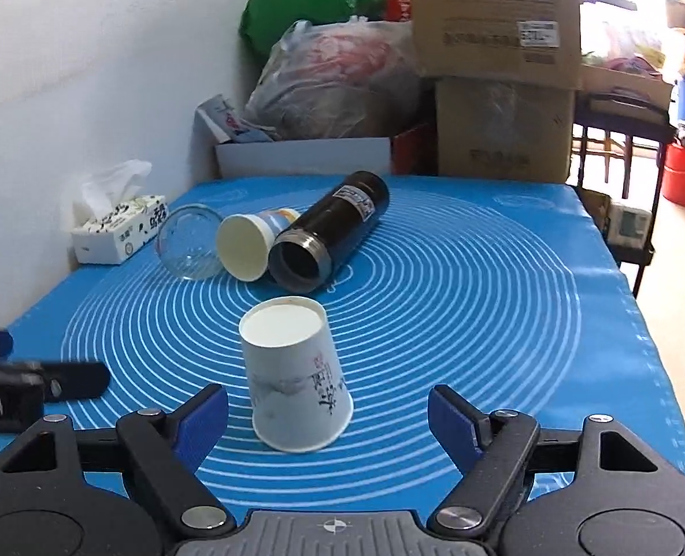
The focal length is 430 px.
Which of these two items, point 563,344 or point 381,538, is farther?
point 563,344

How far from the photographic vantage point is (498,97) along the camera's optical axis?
67.1 cm

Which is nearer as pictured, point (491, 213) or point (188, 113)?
point (491, 213)

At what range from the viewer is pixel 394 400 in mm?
293

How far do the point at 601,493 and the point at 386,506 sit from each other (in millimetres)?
188

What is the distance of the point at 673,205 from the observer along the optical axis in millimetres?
1759

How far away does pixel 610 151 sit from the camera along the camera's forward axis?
1.749 metres

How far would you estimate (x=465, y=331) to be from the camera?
1.161ft

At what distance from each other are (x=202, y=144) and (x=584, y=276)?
74.4 cm

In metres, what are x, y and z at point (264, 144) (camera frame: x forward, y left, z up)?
(0.798, 0.149, 0.259)

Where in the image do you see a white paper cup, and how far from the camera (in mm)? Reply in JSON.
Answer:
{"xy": [295, 377], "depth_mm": 239}

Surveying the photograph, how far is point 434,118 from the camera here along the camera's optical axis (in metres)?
0.860

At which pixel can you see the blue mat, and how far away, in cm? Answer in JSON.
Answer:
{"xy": [481, 292], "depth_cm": 40.3}

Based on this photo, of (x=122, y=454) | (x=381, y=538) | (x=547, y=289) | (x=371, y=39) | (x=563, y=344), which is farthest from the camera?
(x=371, y=39)

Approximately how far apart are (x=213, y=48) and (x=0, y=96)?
53.2cm

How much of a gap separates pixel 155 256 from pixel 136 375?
24.8 cm

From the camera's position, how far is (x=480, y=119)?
2.317ft

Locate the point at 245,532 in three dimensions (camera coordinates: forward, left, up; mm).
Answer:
(53, 14, -36)

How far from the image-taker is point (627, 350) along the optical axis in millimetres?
305
